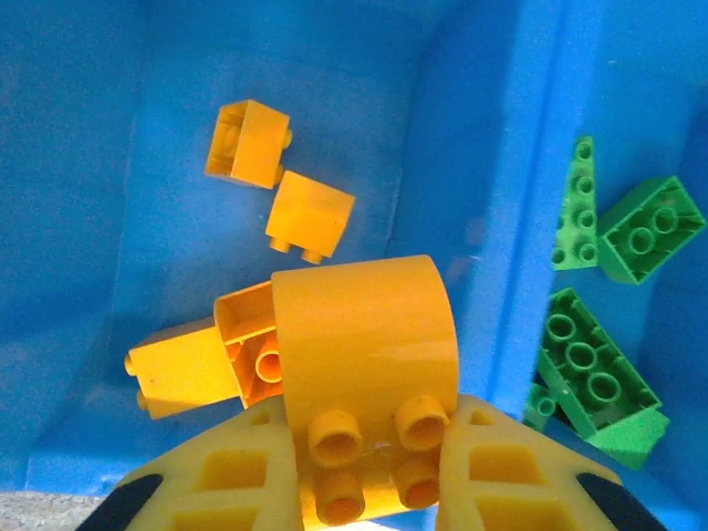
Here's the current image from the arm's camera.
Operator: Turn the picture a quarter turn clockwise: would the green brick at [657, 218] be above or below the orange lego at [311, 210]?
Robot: Below
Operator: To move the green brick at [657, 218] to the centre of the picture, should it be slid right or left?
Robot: Left
